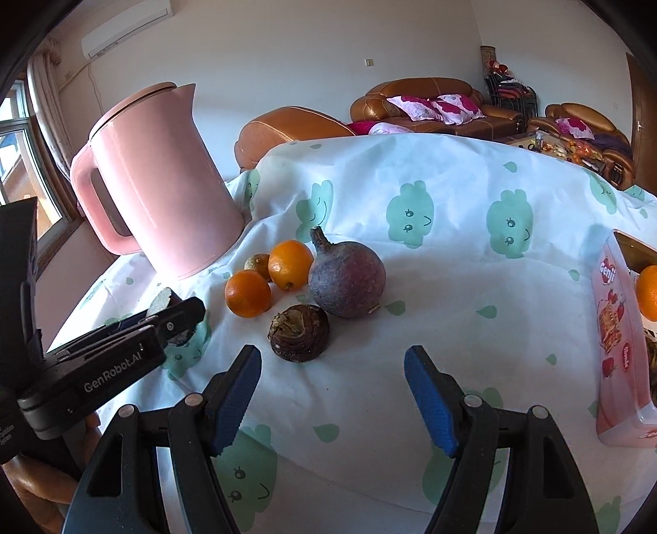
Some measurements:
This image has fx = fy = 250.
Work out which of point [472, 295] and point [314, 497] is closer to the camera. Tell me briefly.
That would be point [314, 497].
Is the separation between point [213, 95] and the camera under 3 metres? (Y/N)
Y.
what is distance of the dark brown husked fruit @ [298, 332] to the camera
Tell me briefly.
About 0.144 metres.
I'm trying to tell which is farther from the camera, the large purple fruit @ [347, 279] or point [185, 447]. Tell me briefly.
Farther: the large purple fruit @ [347, 279]
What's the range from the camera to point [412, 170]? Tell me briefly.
The camera is 0.214 metres from point [412, 170].
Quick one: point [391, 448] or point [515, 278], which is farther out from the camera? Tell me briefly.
I think point [515, 278].
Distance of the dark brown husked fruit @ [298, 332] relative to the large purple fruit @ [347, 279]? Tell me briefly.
Roughly 0.041 metres in a straight line.
